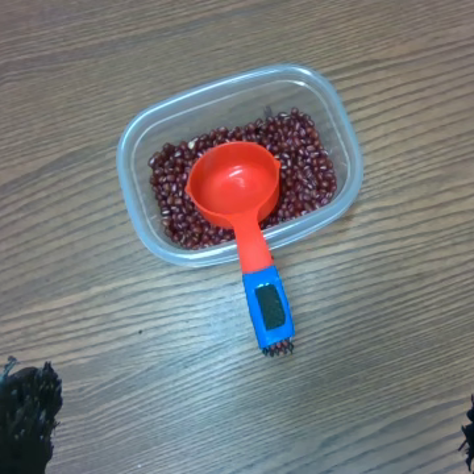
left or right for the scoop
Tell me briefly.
It's left for the scoop.
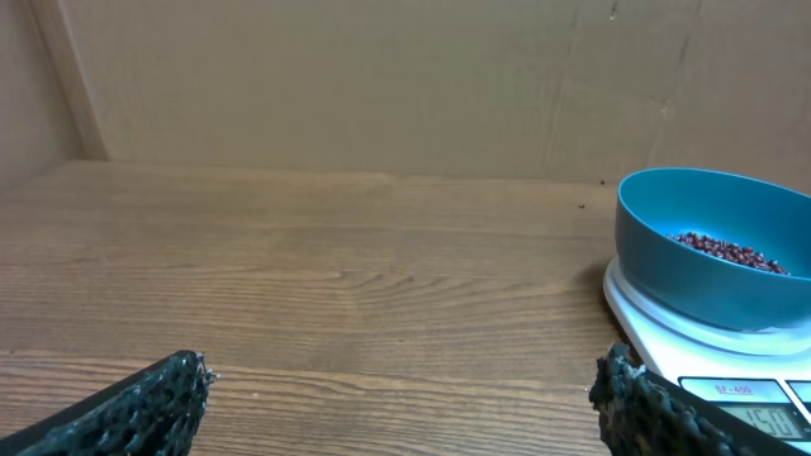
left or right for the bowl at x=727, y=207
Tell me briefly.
It's right for the bowl.
